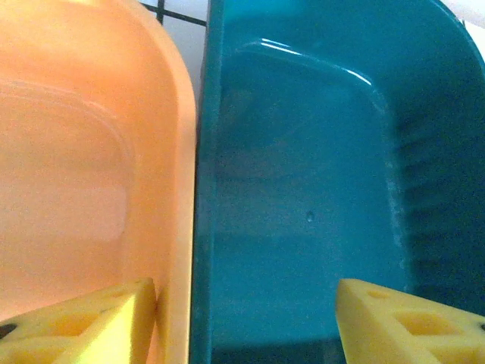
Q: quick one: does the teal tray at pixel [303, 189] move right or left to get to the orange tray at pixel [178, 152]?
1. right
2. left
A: 2
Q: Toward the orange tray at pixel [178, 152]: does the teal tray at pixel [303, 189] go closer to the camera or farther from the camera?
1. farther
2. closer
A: 2
